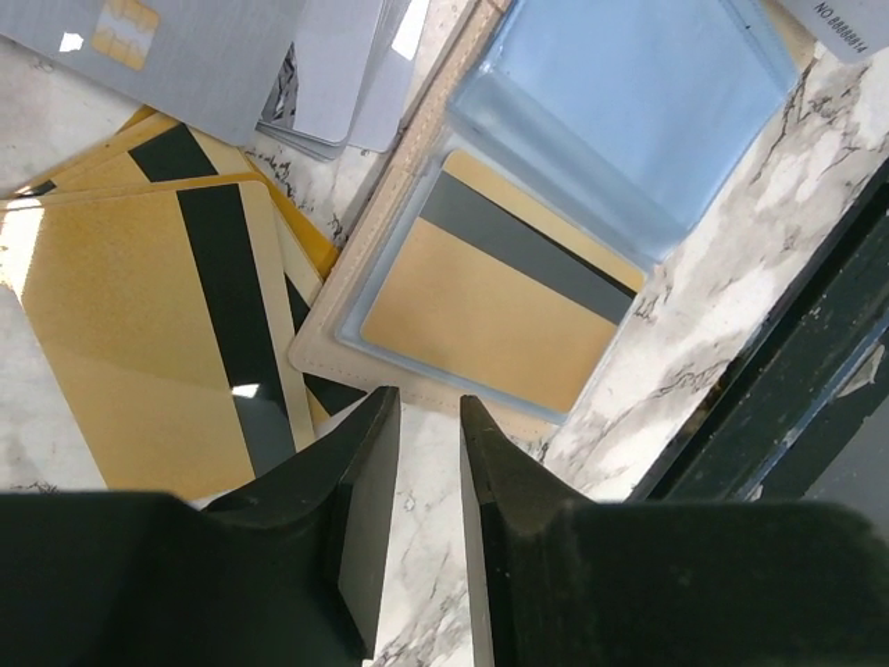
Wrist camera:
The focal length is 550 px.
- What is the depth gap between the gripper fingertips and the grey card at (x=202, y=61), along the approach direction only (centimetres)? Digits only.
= 2.8
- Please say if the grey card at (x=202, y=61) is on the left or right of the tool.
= left
